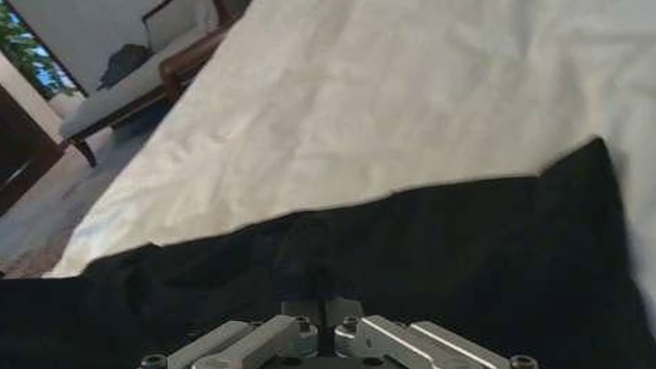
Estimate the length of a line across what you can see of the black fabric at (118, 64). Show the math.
Real size ~ 42.3 cm
Edges: (100, 79), (144, 46)
Size in the image = sqrt((144 - 100)**2 + (79 - 46)**2) = 55 px
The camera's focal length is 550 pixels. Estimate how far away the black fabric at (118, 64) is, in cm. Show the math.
Distance = focal length * real size / size in the image = 550 * 42.3 / 55 = 423.0 cm
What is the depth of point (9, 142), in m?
4.891
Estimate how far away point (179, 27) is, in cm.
397.2
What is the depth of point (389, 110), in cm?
58.1
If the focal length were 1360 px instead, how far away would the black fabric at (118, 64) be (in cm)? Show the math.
Distance = focal length * real size / size in the image = 1360 * 42.3 / 55 = 1046.0 cm
